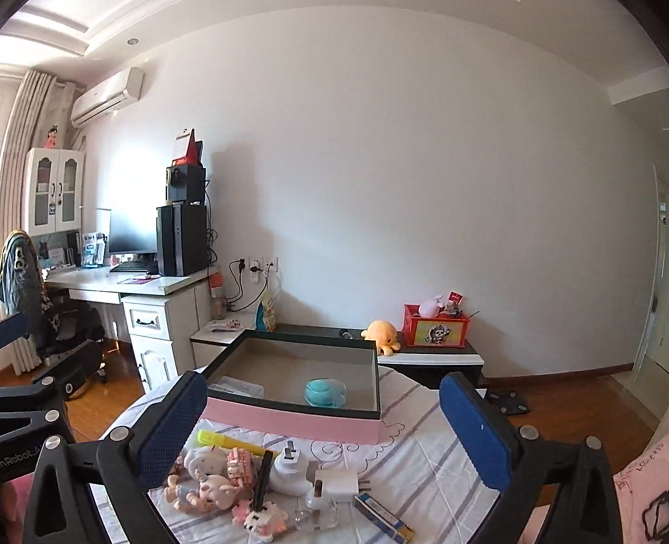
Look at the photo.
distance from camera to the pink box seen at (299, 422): 13.2 in
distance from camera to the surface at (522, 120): 52.5 in
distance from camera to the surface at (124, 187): 61.7 in
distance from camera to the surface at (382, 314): 62.0 in
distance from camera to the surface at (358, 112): 56.1 in
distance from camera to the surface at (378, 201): 58.7 in
